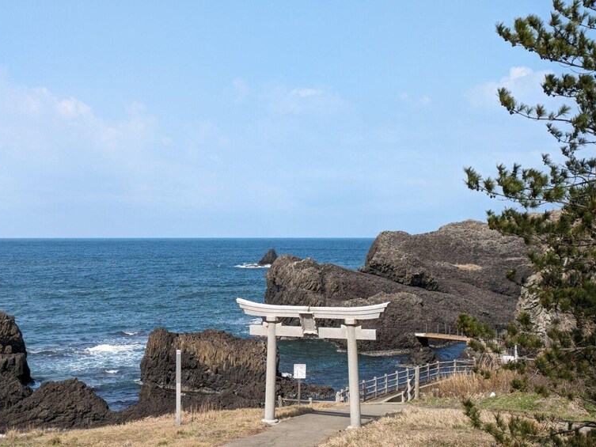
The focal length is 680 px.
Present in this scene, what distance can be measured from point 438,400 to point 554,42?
1258 cm

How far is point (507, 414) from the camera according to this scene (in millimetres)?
16152

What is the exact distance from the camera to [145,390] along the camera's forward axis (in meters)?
28.7

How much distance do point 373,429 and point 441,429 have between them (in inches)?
58.9

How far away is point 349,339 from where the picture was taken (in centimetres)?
1650

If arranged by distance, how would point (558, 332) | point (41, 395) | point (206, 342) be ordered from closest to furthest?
point (558, 332) < point (41, 395) < point (206, 342)

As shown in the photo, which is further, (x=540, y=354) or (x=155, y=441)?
(x=155, y=441)

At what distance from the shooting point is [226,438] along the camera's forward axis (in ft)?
50.3

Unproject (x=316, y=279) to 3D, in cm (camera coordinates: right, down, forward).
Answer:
(161, 477, 5788)

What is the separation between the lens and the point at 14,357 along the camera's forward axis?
34935mm

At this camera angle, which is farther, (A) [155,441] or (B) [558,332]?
(A) [155,441]

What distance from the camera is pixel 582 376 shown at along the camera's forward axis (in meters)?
10.1

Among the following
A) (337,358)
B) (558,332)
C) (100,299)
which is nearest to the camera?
(558,332)

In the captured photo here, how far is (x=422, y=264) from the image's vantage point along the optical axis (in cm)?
6534

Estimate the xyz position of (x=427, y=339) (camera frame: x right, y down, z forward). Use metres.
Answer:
(8.97, 8.09, 47.46)

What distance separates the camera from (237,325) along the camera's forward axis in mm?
57707

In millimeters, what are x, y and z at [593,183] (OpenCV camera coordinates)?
(4684, -628, 10831)

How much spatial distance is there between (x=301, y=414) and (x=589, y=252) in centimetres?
1045

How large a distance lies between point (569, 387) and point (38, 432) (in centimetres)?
1385

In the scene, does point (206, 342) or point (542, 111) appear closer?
point (542, 111)

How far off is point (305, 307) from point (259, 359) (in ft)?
60.9

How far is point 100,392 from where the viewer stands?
33.3 m

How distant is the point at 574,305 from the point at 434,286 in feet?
181
